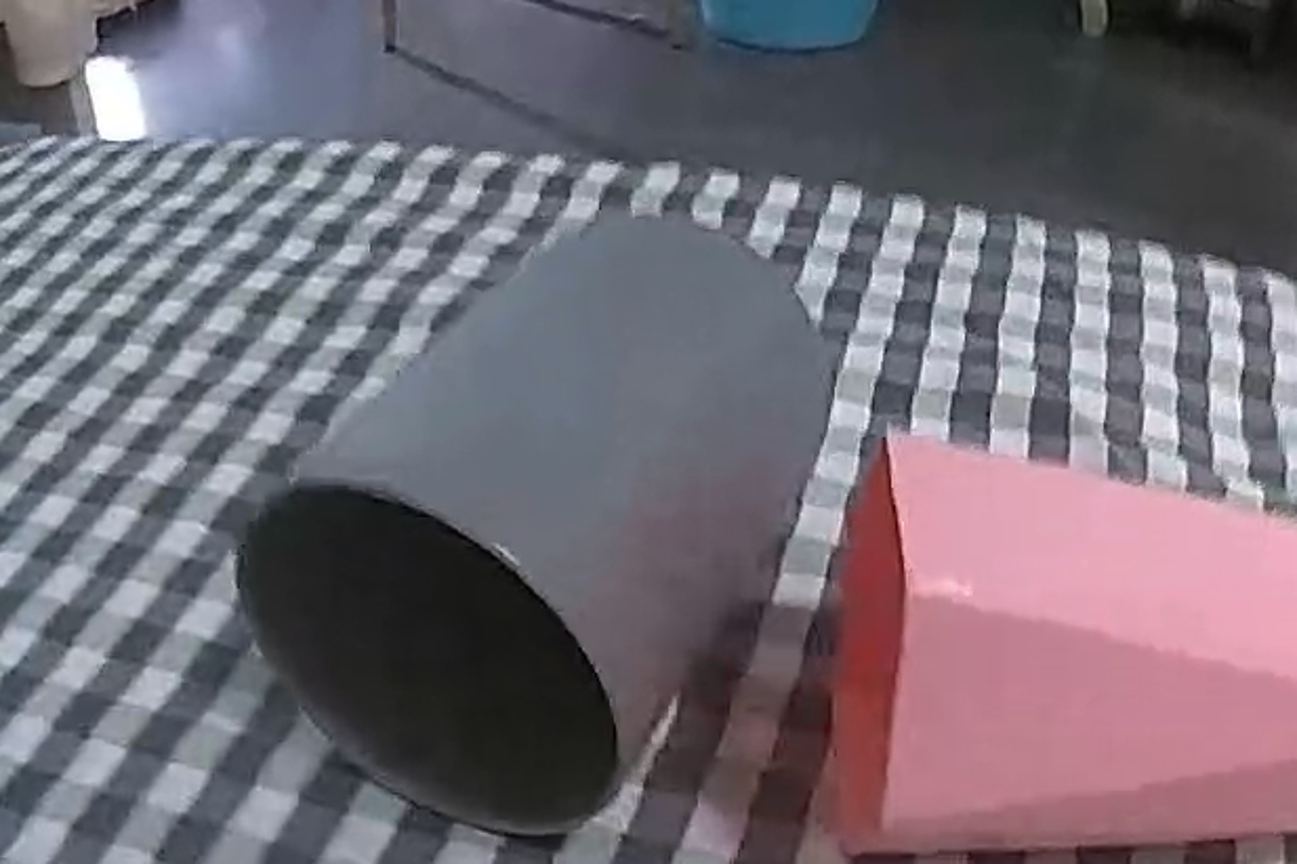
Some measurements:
The grey cup: how long? [inches] Leave out the unit.
=> 4.5
To grasp the grey cup, what opening width is needed? [inches] Leave out the unit.
=> 2.5
How far into the scene is the grey cup, counting from the camera? [inches] Leave out the unit.
=> 6.7
